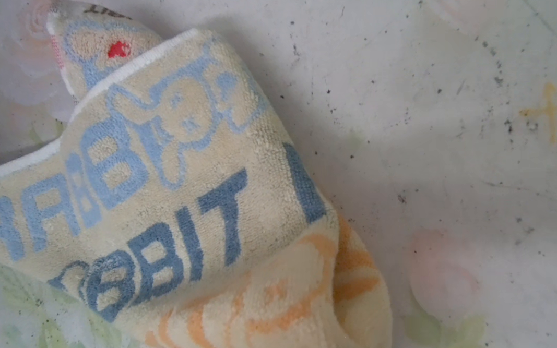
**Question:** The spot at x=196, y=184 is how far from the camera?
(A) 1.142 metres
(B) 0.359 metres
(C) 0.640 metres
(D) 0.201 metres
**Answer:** D

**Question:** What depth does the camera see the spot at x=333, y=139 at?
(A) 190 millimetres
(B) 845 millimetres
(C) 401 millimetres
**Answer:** A

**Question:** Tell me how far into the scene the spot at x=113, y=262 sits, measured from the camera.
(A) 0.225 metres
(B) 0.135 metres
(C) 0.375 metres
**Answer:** A

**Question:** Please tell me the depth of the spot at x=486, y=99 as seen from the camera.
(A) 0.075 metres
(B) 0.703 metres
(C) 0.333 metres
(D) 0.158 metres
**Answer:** D

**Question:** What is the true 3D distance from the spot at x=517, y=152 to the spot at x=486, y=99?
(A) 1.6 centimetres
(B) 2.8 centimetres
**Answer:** B

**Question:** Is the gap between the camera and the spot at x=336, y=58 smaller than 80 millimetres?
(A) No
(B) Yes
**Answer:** A

